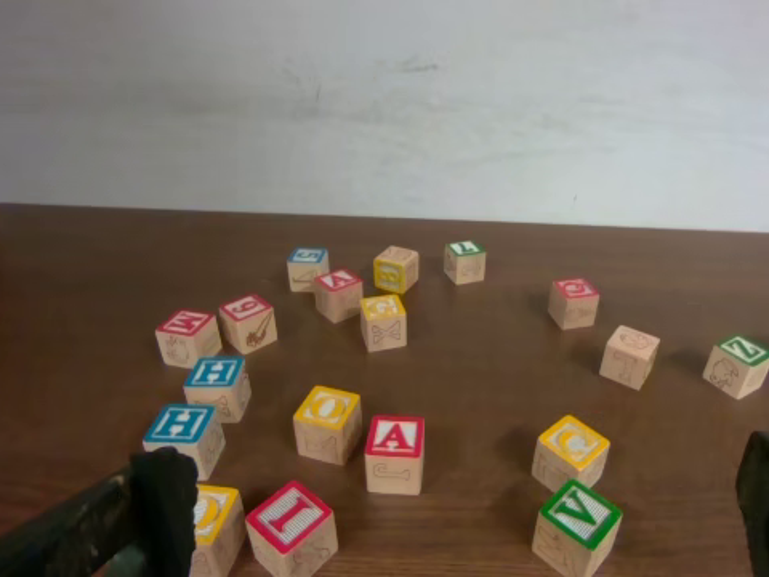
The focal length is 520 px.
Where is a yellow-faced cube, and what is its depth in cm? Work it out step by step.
Pixel: (572, 447)
Edge pixels: (548, 488), (589, 429)
Span in pixels = √((589 − 548)² + (488 − 429)²) = 72 px
Actual span ≈ 4.1 cm
Distance from the camera = focal length × actual span / span in pixels = 520 × 4.1 / 72 = 29.6 cm
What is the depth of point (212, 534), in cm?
23.3
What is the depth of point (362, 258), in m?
0.536
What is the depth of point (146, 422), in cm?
33.2
